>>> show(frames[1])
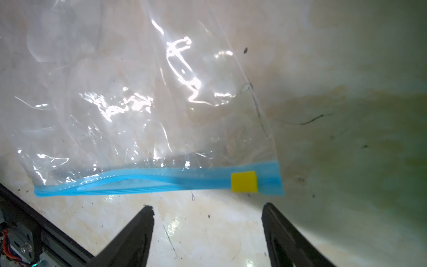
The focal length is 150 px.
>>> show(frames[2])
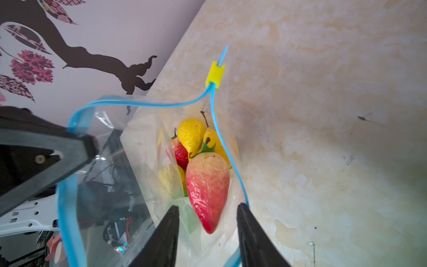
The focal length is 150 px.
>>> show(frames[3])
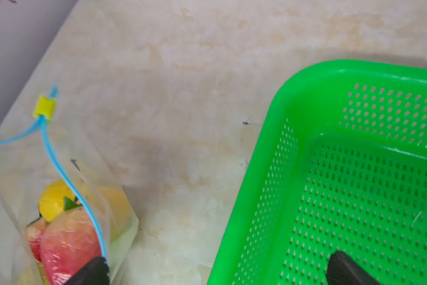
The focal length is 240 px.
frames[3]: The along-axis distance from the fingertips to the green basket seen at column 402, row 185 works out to 14.2 centimeters.
